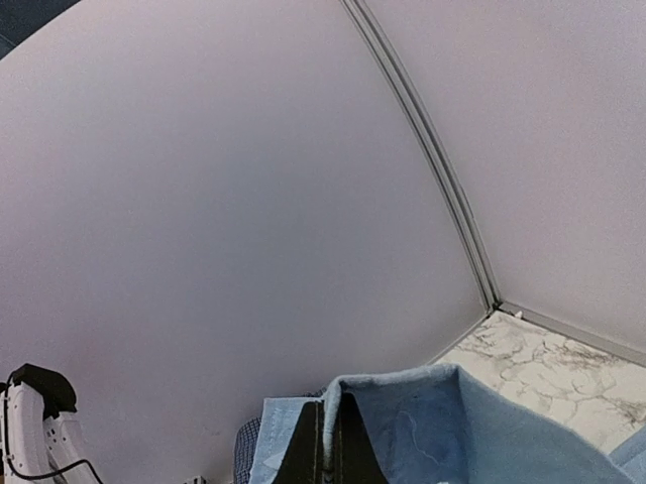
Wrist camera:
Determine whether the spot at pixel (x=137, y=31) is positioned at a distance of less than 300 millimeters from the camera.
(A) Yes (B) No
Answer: (B) No
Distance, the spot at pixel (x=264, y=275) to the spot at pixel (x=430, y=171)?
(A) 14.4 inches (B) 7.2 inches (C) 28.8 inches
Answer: (A) 14.4 inches
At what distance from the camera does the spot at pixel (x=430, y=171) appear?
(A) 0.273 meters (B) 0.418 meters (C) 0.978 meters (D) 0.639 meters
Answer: (D) 0.639 meters
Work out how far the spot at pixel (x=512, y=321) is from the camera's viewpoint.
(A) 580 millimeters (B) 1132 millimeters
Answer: (A) 580 millimeters
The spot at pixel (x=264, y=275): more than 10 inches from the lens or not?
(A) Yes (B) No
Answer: (A) Yes
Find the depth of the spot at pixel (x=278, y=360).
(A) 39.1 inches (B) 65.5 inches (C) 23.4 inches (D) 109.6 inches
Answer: (C) 23.4 inches
